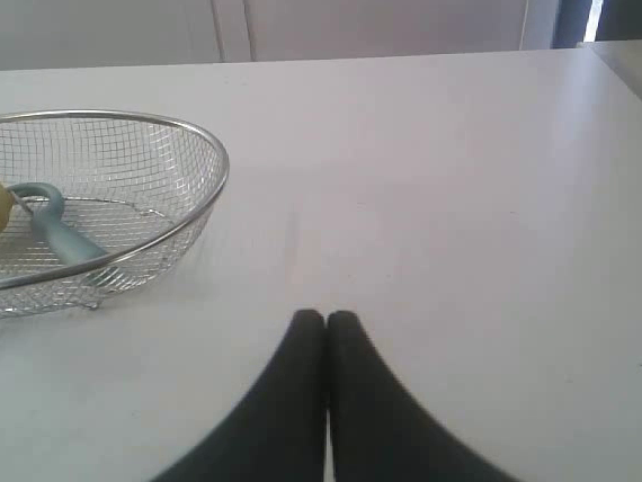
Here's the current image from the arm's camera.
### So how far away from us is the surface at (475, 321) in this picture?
~0.334 metres.

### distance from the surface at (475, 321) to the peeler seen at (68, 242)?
~0.279 metres.

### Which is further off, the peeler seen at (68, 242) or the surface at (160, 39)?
The surface at (160, 39).

